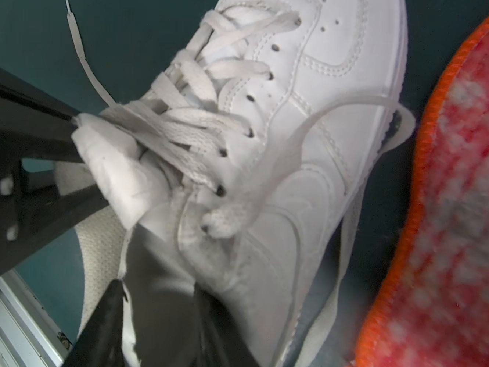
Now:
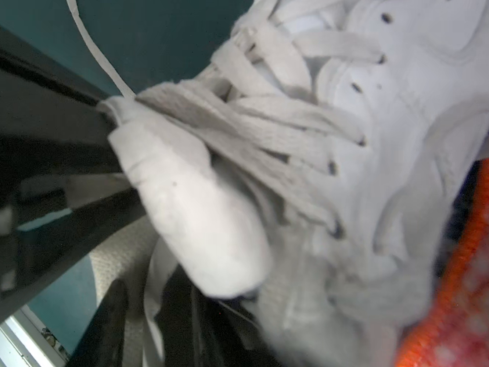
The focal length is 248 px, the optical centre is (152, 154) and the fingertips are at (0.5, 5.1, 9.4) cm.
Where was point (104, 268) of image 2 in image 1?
[88, 245]
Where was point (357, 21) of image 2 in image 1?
[252, 52]
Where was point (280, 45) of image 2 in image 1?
[197, 73]
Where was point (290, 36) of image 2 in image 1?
[205, 66]
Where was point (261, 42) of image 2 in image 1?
[185, 72]
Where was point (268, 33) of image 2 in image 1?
[189, 65]
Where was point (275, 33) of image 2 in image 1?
[194, 65]
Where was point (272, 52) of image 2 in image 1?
[192, 78]
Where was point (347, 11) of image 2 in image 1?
[248, 45]
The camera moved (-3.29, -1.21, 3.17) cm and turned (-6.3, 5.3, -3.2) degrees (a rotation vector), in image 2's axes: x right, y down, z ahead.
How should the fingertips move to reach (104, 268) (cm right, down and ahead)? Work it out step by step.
Match in image 1: (88, 245)
Lens distortion: small
With the camera's turn undone = (88, 245) rotated by (6.3, -5.3, 3.2) degrees = (61, 213)
Disparity in y = 213 - 268 = -55 px
Pixels from centre = 213 - 154 = 59 px
Depth = (focal length * move down - pixels from centre * move ahead) / disparity = (248 * (-1.21) - 59 * 3.17) / (-55) = (-300.08 - 187.03) / (-55) = -487.11 / (-55) = 8.9 cm
Right of the camera ≈ -1.7 cm
Down from the camera ≈ 3.8 cm
Offset = (right, down, depth) - fingertips = (-1.7, 3.8, 8.9) - (0.5, 5.1, 9.4) = (-2.2, -1.3, -0.5) cm
Between the fingers? maybe
